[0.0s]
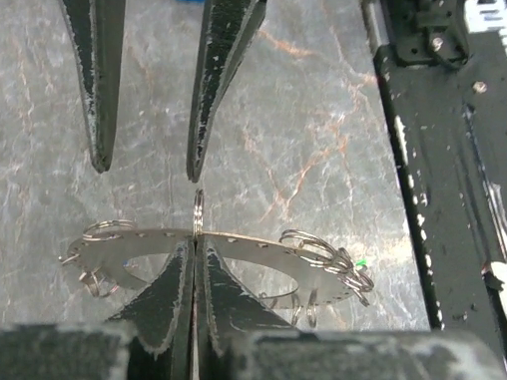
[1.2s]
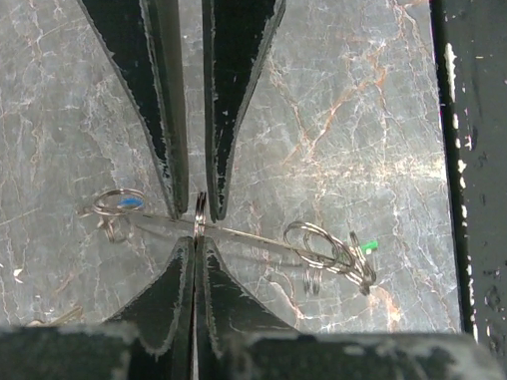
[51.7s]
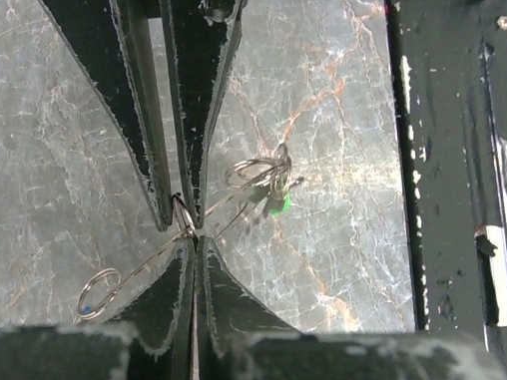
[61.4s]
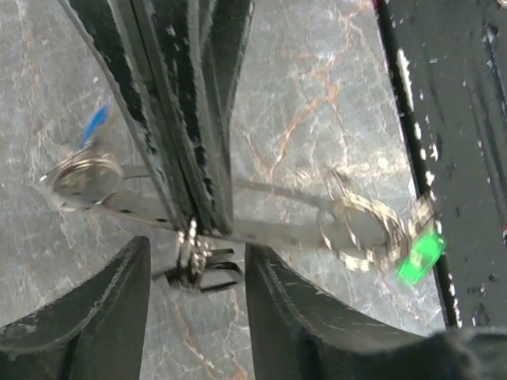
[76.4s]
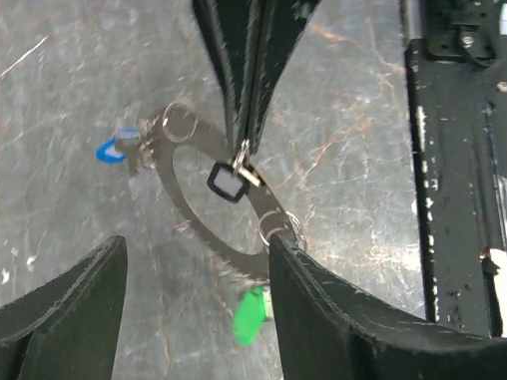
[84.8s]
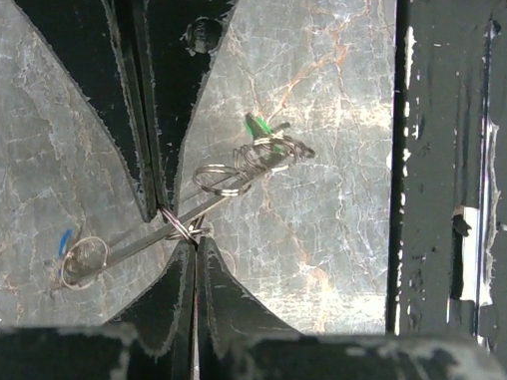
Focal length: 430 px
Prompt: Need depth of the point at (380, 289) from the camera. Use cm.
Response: 33.3cm

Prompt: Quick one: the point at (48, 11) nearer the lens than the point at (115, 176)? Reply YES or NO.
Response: YES

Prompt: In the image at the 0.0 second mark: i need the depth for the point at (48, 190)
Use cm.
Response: 35.6cm

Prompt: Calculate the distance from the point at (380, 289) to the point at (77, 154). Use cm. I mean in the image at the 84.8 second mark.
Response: 24.5cm

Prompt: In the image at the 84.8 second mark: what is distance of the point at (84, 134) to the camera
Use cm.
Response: 30.3cm

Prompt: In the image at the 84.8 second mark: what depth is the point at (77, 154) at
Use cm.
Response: 30.2cm

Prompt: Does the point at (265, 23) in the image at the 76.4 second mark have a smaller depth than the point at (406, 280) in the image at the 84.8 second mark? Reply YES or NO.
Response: YES

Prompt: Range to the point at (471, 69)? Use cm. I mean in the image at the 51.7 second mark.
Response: 34.8cm

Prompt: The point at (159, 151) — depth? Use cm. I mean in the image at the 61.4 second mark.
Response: 8.4cm

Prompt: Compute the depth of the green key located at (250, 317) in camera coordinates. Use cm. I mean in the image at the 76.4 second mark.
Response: 34.6cm

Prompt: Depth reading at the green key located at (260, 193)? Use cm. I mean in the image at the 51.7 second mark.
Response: 32.5cm

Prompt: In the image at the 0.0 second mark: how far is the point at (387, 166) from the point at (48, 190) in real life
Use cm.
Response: 29.1cm

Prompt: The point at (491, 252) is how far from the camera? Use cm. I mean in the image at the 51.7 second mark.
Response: 32.6cm

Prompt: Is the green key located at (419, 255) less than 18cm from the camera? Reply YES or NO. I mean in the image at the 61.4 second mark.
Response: NO

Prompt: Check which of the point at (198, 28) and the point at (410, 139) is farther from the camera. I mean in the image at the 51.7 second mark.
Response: the point at (410, 139)

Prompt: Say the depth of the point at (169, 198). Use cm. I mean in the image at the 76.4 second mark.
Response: 38.1cm

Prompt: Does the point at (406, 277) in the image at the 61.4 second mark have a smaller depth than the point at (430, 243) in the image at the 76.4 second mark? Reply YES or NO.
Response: YES

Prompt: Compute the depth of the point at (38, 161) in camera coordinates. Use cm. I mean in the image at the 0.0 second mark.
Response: 36.4cm

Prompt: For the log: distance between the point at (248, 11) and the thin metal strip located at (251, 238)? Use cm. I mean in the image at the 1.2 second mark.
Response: 24.3cm

